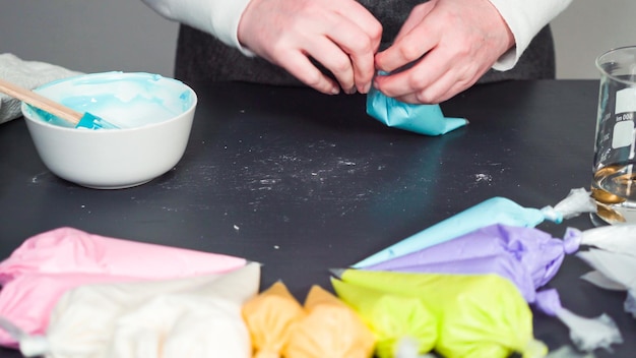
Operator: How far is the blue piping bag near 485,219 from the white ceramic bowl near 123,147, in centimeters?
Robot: 35.5 cm
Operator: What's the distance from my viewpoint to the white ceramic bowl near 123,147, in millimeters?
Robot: 1245 mm
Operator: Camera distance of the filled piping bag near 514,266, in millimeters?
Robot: 1104 mm
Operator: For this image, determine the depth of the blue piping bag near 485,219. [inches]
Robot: 46.8 in
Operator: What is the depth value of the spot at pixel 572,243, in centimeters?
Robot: 116.0 cm
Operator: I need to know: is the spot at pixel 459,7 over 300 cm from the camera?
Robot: no
